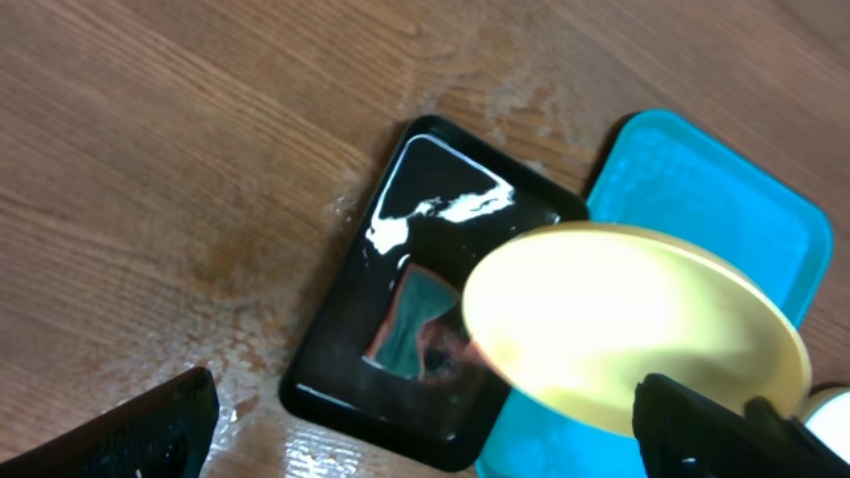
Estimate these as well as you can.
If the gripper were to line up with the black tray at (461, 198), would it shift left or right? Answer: right
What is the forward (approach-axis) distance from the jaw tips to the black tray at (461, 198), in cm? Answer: 30.4
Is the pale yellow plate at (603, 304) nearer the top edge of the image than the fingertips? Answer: yes
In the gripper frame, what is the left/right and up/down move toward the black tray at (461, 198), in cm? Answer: right by 3.2 / down by 6.9
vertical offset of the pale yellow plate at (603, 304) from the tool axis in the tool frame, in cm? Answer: down by 7.2
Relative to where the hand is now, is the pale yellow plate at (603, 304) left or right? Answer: right
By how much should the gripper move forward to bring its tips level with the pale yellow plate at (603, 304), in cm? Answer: 13.8
